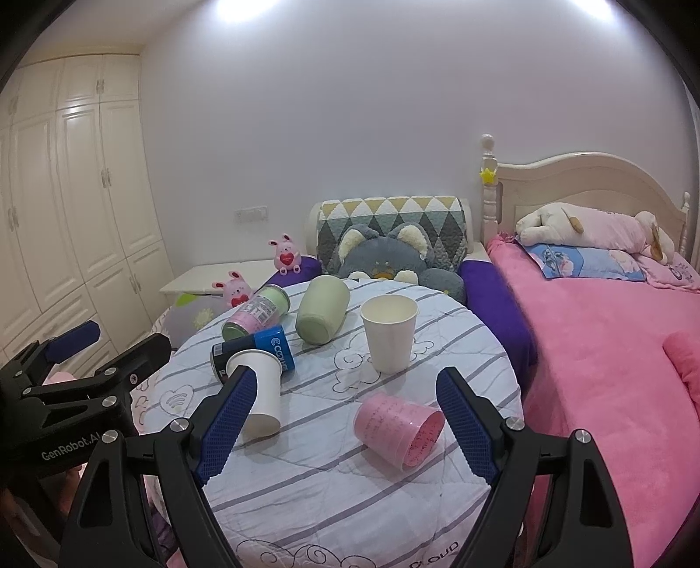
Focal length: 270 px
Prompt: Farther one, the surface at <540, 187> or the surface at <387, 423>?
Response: The surface at <540, 187>

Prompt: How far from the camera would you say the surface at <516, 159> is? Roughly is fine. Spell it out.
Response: Nine hundred twenty-four millimetres

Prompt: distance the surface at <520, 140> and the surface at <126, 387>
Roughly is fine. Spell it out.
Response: One thousand four hundred eleven millimetres

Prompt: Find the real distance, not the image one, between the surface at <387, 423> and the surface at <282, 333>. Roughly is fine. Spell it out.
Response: One hundred eighty-six millimetres

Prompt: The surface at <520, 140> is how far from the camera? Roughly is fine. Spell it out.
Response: Eight hundred seventy-one millimetres

